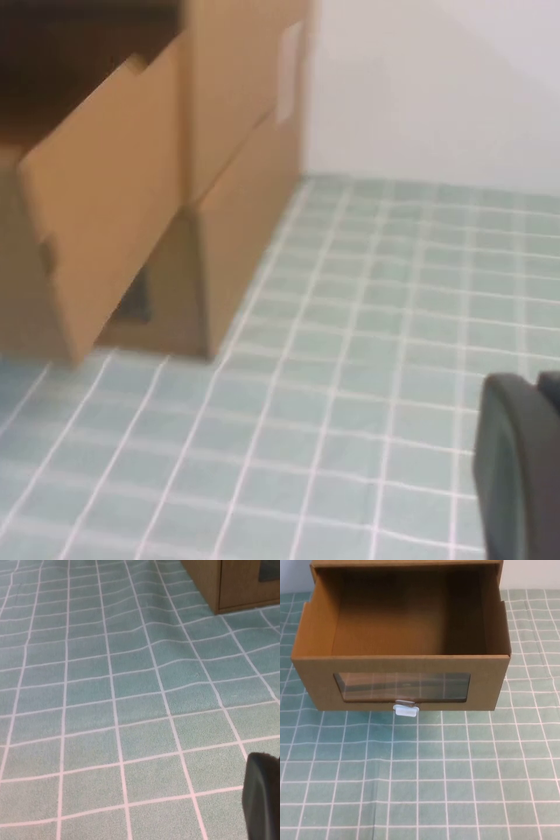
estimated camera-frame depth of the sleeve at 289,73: 70.0 cm
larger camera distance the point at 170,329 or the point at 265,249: the point at 265,249
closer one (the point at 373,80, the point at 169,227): the point at 169,227
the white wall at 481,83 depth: 74.5 cm
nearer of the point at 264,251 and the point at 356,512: the point at 356,512
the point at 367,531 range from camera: 44.9 cm
